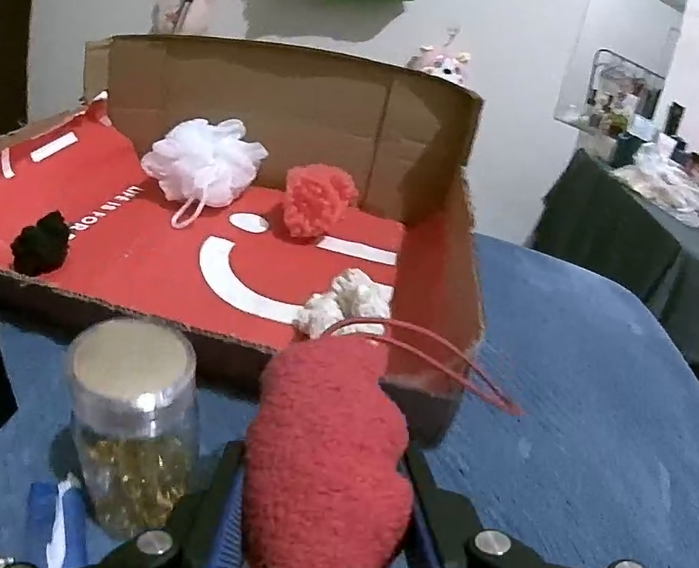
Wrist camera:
In this photo, of the spot at 363,277 and the spot at 318,423, the more distant one is the spot at 363,277.
The straight-line distance between the spot at 129,112 and the spot at 318,423 is 17.0 inches.
In this image, the depth of the spot at 242,274 is roughly 12.0 inches.
In this image, the depth of the spot at 222,535 is roughly 3.0 inches.
The camera is separated from the spot at 424,52 by 44.2 inches.
